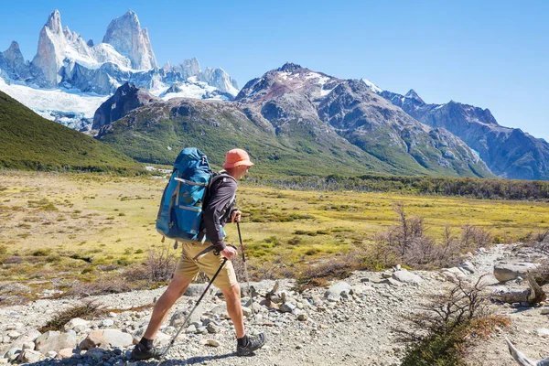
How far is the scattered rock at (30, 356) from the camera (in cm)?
537.9
